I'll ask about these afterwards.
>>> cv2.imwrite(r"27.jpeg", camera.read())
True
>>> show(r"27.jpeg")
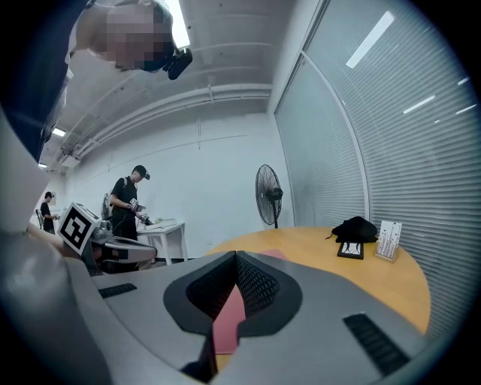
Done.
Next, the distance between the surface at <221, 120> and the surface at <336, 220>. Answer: About 2.23 metres.
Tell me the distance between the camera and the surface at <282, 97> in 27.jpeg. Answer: About 1.20 metres from the camera.
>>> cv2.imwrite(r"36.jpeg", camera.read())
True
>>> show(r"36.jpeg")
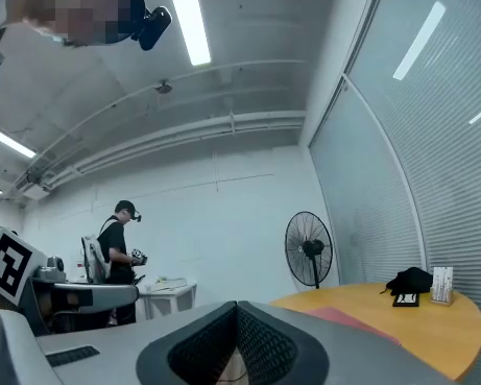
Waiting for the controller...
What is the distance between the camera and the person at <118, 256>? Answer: It's 1.04 metres away.
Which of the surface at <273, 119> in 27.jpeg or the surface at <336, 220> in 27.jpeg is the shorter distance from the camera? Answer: The surface at <336, 220> in 27.jpeg is nearer the lens.
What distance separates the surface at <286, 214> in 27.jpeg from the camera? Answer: That's 1.61 metres.
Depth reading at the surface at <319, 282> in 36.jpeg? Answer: Around 1.31 metres.
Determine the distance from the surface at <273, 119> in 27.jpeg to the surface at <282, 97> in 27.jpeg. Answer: approx 0.44 metres
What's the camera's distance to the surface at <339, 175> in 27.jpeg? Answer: Somewhere near 0.71 metres.
